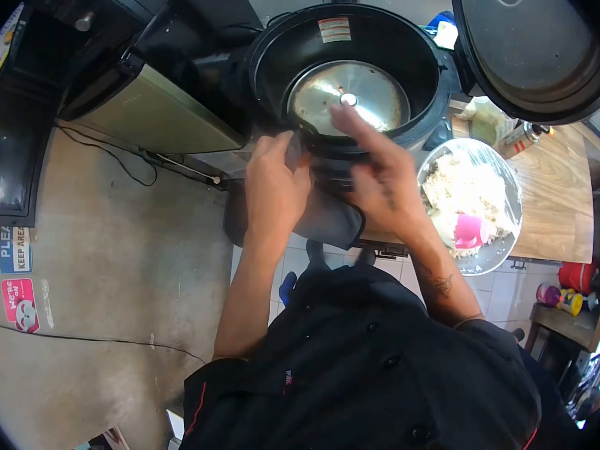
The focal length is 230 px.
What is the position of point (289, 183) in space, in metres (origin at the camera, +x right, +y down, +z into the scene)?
(-0.013, -0.051, 0.284)

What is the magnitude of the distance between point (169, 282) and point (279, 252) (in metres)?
0.995

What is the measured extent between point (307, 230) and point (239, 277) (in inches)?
13.73

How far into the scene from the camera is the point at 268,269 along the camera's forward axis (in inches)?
11.82

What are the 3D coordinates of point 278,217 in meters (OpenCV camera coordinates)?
(-0.026, -0.009, 0.283)

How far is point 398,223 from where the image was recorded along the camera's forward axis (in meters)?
0.255

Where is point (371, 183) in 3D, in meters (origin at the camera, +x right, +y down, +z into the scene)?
(0.081, -0.047, 0.251)

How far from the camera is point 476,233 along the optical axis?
0.393 m

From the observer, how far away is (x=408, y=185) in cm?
23.9

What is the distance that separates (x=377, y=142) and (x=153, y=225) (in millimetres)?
1028

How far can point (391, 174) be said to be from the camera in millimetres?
233

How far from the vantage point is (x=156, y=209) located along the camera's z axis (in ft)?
3.030

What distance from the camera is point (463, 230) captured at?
0.411m

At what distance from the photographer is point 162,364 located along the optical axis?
3.025 ft

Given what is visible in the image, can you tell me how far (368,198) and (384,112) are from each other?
332mm

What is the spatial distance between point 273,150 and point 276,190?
0.183 ft

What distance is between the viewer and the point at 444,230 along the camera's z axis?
45.8 centimetres
